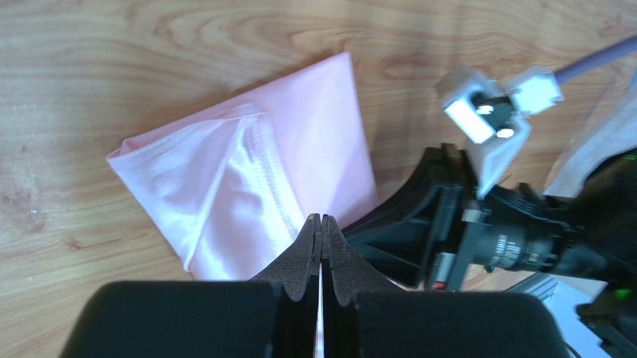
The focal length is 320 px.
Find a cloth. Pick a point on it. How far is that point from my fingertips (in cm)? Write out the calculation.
Where the fingertips would meet: at (321, 223), depth ≈ 14.9 cm
Cloth: at (257, 163), depth ≈ 21.6 cm
Forward = object depth - fingertip depth = 21.6 - 14.9 = 6.7 cm
Right of the fingertips ≈ -4.3 cm
Down from the fingertips ≈ -3.2 cm
Total distance = √(forward² + right² + down²) = √(6.7² + (-4.3)² + (-3.2)²) = 8.6 cm
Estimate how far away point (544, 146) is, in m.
0.450
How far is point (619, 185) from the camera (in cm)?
16.7
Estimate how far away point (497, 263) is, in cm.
22.1
